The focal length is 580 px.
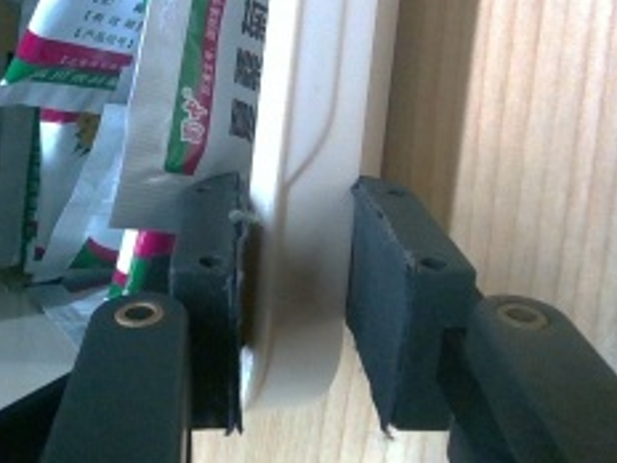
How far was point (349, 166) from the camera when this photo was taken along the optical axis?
0.099m

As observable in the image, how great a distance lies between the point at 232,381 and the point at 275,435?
0.126m

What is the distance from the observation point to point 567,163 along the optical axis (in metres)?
0.119

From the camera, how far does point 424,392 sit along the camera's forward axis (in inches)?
3.19

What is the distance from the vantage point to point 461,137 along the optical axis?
140 mm

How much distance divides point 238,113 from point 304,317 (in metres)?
0.038

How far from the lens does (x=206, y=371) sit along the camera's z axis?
7.9 cm

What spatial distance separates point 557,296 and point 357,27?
0.216 ft

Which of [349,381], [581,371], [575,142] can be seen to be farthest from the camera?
[349,381]

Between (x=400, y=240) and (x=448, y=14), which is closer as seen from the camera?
(x=400, y=240)

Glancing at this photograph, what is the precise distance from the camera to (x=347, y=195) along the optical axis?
0.326 ft

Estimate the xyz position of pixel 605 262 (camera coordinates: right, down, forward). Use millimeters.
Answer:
(54, 5, 113)

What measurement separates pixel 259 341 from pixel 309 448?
0.099m

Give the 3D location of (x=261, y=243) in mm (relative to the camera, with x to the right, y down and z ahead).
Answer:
(-8, 2, 95)

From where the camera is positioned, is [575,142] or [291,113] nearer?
[291,113]

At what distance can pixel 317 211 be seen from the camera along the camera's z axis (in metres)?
0.097

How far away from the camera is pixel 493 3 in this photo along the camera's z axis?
0.442 feet
